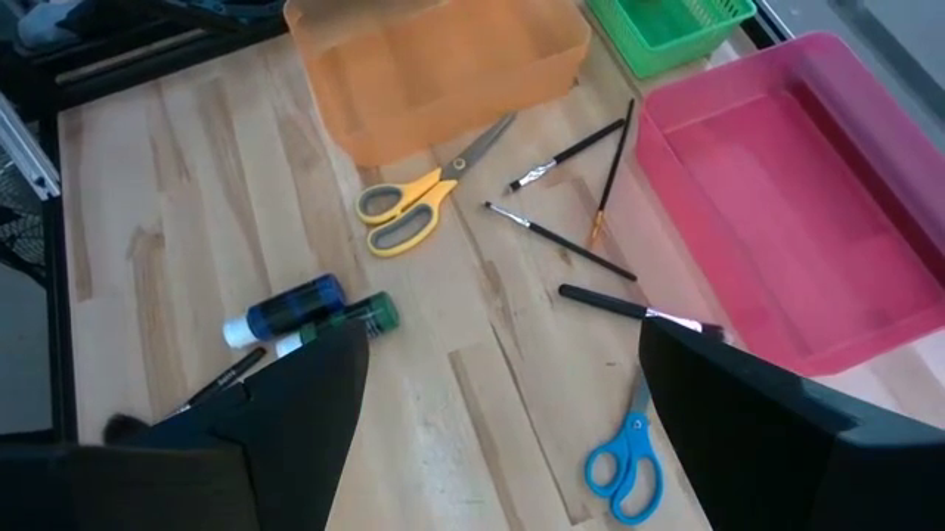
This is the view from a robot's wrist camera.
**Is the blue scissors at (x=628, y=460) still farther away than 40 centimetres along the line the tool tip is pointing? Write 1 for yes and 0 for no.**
0

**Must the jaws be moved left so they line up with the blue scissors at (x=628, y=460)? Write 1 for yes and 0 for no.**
0

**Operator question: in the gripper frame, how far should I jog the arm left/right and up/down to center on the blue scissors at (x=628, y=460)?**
11.0 centimetres right, 21.5 centimetres down

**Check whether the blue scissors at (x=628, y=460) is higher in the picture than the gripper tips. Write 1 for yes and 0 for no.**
0

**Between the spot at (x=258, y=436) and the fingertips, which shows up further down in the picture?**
the spot at (x=258, y=436)

